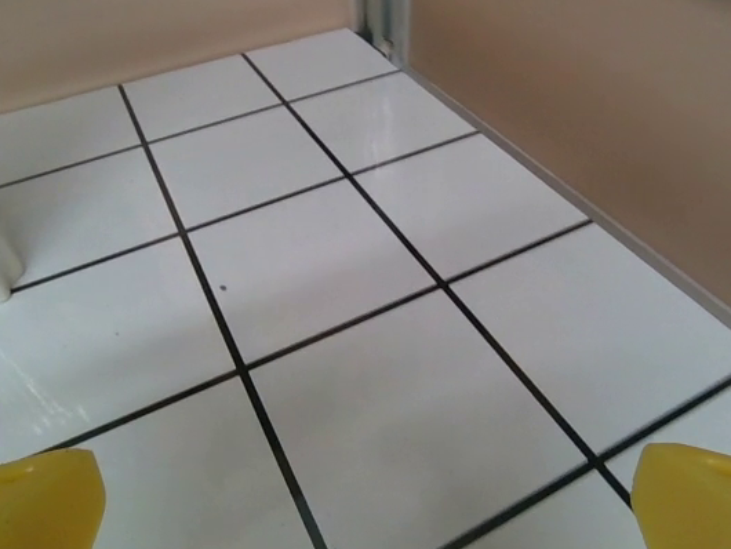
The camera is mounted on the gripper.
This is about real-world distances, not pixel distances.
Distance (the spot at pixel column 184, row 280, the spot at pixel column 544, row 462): 18.1 centimeters
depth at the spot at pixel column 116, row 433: 20.9 centimeters
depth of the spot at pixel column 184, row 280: 26.6 centimeters
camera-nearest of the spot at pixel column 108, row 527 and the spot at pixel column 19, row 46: The spot at pixel column 108, row 527
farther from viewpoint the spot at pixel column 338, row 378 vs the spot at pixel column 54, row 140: The spot at pixel column 54, row 140
